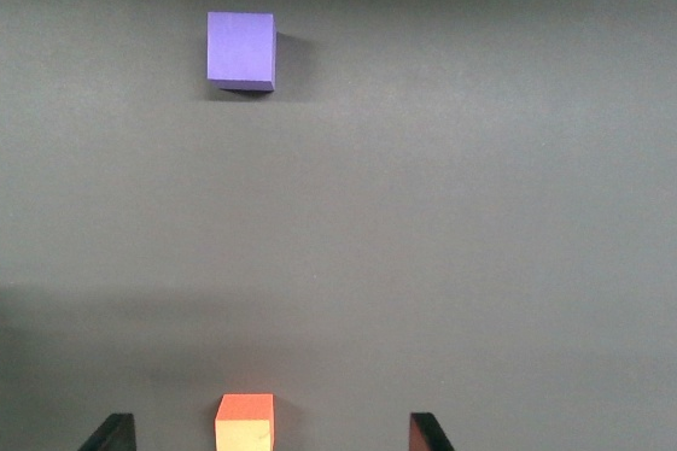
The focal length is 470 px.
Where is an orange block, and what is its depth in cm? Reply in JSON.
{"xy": [244, 432], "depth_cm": 51.5}
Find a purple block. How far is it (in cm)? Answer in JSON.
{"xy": [241, 50], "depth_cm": 43.5}
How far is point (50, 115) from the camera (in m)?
0.508
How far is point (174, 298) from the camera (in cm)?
54.7
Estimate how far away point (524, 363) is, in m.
0.556
